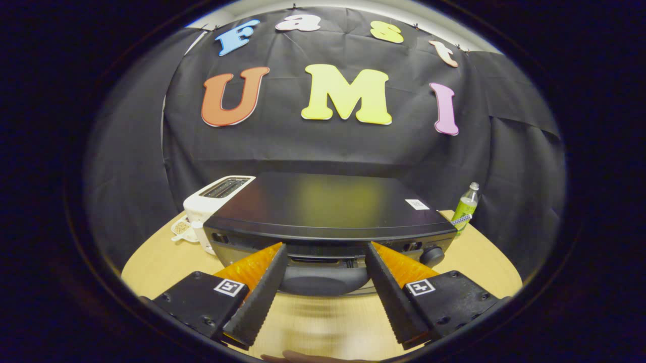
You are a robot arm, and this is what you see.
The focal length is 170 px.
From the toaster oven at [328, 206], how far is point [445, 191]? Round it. Approx. 76 centimeters.
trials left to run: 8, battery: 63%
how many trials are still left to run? there are 8 trials left to run.
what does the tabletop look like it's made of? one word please wood
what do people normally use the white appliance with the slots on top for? it's normally used for toasting slices of bread.
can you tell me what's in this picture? a two-fingered gripper faces a big black appliance on a round table, with a white toaster and a green bottle beside it and colorful letters spelling "fast umi" on a black curtain behind.
